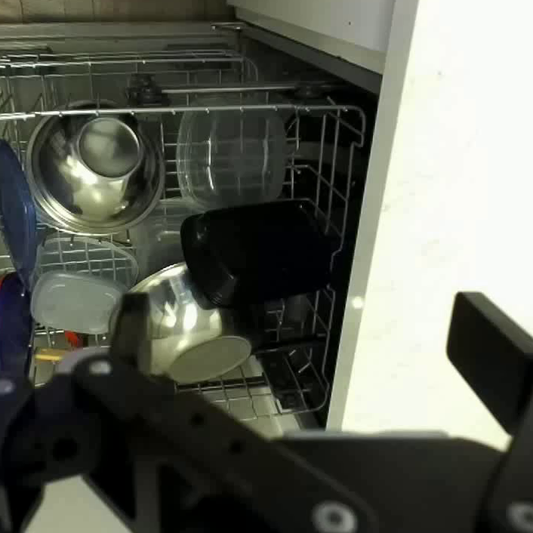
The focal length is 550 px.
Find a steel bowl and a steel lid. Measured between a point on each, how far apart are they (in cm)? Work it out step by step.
Steel bowl: pixel (189, 330), depth ≈ 82.4 cm
Steel lid: pixel (92, 178), depth ≈ 75.4 cm
Offset in the image plane ≈ 25.2 cm
Depth offset = 82.4 - 75.4 = 7.0 cm
Total distance = √(offset in the image plane² + depth offset²) = √(25.2² + 7.0²) = 26.2 cm
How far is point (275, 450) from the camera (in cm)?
8.6
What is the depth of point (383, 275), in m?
0.550
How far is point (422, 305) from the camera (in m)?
0.577
